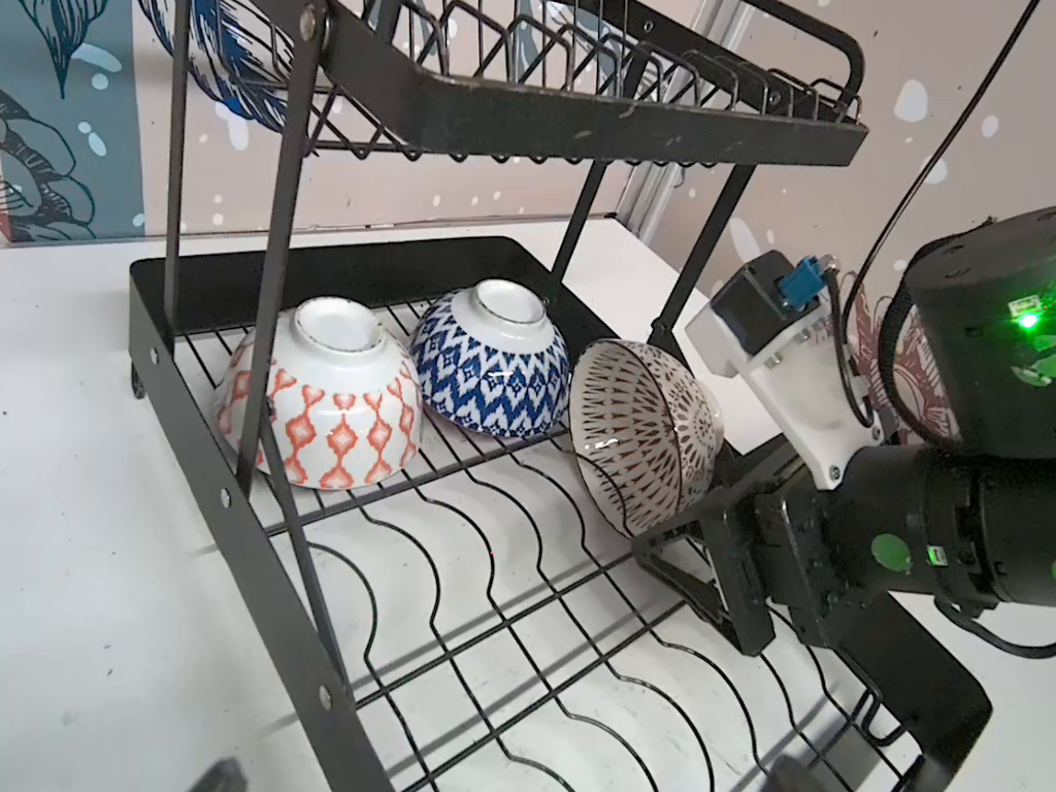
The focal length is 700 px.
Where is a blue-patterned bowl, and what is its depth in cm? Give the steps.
Position in the image: (493, 367)
Opposite edges: (473, 286), (509, 437)
Apparent size = √((509 − 473)² + (437 − 286)²) = 155 px
Real size ≈ 8.9 cm
Distance = focal length × real size / apparent size = 700 × 8.9 / 155 = 40.2 cm
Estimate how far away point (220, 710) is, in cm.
28.9
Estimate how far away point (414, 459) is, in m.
0.404
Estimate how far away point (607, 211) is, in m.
0.872
